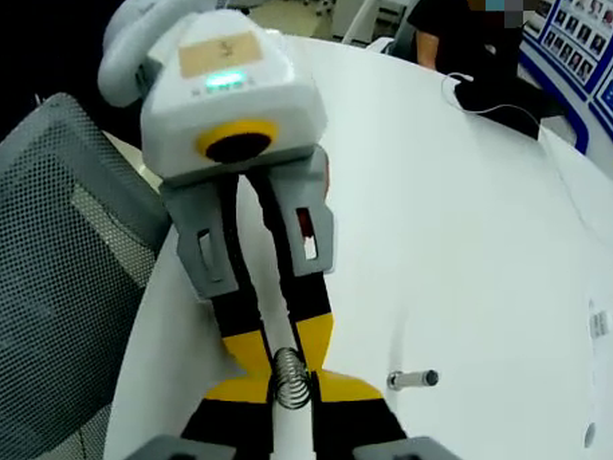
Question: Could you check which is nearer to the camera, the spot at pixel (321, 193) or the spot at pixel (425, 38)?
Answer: the spot at pixel (321, 193)

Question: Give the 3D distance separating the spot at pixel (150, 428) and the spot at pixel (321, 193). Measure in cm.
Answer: 21 centimetres

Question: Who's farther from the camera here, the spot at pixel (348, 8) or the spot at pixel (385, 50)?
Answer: the spot at pixel (348, 8)

